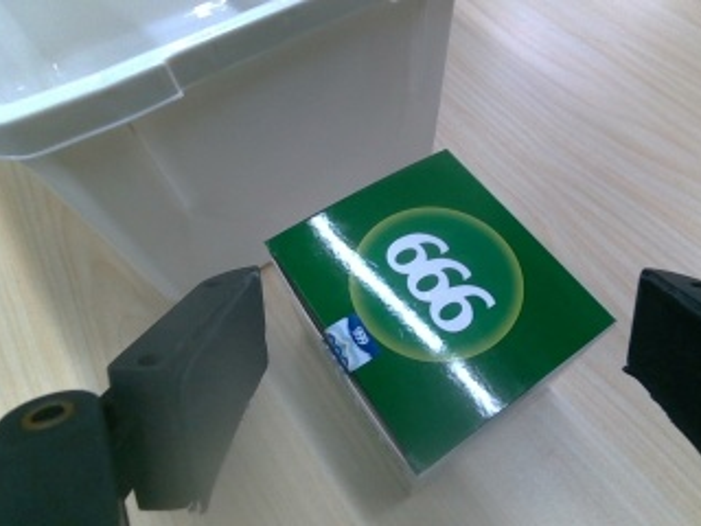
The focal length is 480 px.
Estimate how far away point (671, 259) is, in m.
0.24
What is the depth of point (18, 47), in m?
0.30
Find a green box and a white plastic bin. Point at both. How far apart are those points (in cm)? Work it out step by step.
Green box: at (452, 312), depth ≈ 14.1 cm
White plastic bin: at (202, 115), depth ≈ 14.3 cm
Difference across the image ≈ 9.5 cm
Depth difference = 14.3 − 14.1 = 0.2 cm
Distance = √(difference across the image² + depth difference²) = √(9.5² + 0.2²) = 9.5 cm
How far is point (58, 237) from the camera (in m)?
0.24
